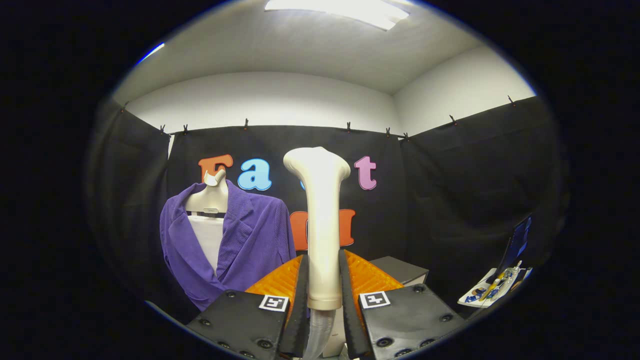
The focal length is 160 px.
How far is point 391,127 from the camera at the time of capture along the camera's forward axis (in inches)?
87.35

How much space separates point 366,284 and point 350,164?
1.211 meters

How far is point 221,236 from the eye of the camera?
0.361 metres

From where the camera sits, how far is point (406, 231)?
4.213ft

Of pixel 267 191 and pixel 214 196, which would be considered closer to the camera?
pixel 214 196

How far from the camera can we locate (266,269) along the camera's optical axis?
36.5 cm

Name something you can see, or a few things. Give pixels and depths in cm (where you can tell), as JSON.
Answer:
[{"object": "grey cabinet", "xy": [402, 269], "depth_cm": 64.9}, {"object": "ceiling light panel", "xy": [340, 11]}]

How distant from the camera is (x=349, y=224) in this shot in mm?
1169

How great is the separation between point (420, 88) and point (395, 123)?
33.49 inches

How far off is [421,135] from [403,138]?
229 mm

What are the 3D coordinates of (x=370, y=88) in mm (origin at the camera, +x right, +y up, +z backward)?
(807, 1968, -2286)

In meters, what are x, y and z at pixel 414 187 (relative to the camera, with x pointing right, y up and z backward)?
(0.818, -0.008, -1.328)

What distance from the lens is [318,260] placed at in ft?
0.399

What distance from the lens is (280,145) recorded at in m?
1.146

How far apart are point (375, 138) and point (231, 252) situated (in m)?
1.430

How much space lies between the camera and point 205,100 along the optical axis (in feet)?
4.676

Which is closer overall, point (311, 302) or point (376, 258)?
point (311, 302)

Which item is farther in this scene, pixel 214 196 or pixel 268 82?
pixel 268 82
